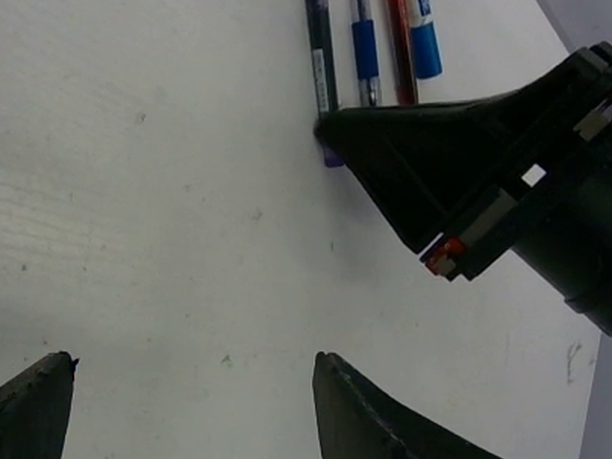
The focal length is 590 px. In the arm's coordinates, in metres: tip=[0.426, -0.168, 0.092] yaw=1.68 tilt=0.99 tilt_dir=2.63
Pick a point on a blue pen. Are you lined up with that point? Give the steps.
Blue pen: pixel (364, 32)
Where the gripper would land, going straight down: (52, 316)
Error right in the picture ≈ 0.170 m
Error up in the picture ≈ 0.129 m
Picture right, in the arm's axes = (cos(yaw), sin(yaw)) = (cos(1.68), sin(1.68)) = (-0.109, 0.994)
Picture up, in the arm's axes = (-sin(yaw), cos(yaw)) = (-0.994, -0.109)
Move = error right × picture right + error up × picture up = 0.170 × (-0.109, 0.994) + 0.129 × (-0.994, -0.109) = (-0.147, 0.155) m
Goal = tip + move = (0.426, -0.168) + (-0.147, 0.155) = (0.279, -0.013) m
Distance to move = √((-0.147)² + 0.155²) = 0.214 m
Lined up (within 0.02 m)? 0.214 ≥ 0.02, so no
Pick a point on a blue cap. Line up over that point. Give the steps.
Blue cap: pixel (427, 62)
Where the gripper would land, going straight down: (52, 316)
Error right in the picture ≈ 0.229 m
Error up in the picture ≈ 0.124 m
Picture right, in the arm's axes = (cos(yaw), sin(yaw)) = (cos(1.68), sin(1.68)) = (-0.109, 0.994)
Picture up, in the arm's axes = (-sin(yaw), cos(yaw)) = (-0.994, -0.109)
Move = error right × picture right + error up × picture up = 0.229 × (-0.109, 0.994) + 0.124 × (-0.994, -0.109) = (-0.148, 0.214) m
Goal = tip + move = (0.426, -0.168) + (-0.148, 0.214) = (0.278, 0.046) m
Distance to move = √((-0.148)² + 0.214²) = 0.260 m
Lined up to begin with (within 0.02 m)? 0.260 ≥ 0.02, so no
